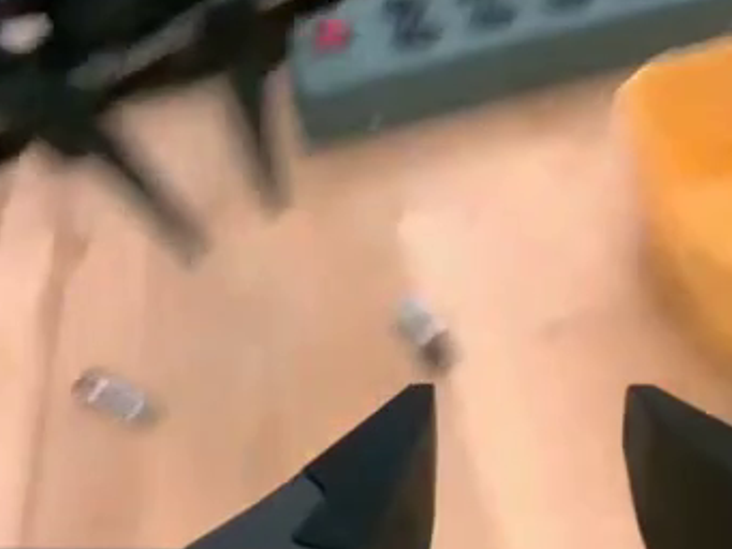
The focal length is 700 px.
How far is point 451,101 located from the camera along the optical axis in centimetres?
42.9

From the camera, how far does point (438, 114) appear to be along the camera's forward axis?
1.423 feet

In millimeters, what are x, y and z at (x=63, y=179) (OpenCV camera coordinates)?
(-194, -62, 487)

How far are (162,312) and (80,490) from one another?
3.86 inches

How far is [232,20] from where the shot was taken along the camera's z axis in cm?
26.3

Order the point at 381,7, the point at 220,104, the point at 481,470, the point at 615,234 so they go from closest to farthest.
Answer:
the point at 481,470 < the point at 615,234 < the point at 381,7 < the point at 220,104

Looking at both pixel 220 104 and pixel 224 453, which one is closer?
pixel 224 453

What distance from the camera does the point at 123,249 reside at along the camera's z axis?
0.421 metres

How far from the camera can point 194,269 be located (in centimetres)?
39.5

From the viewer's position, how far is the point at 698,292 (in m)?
0.267

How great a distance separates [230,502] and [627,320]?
0.187m

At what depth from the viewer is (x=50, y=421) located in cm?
34.6

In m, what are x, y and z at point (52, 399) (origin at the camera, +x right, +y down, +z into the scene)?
(-0.147, 0.060, 0.355)

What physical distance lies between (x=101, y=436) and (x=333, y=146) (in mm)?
213

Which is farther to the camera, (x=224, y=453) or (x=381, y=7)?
(x=381, y=7)

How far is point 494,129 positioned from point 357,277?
0.435 feet

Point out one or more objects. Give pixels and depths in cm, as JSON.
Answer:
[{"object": "loose batteries", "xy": [112, 395], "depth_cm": 34.0}]

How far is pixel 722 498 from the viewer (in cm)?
6.9
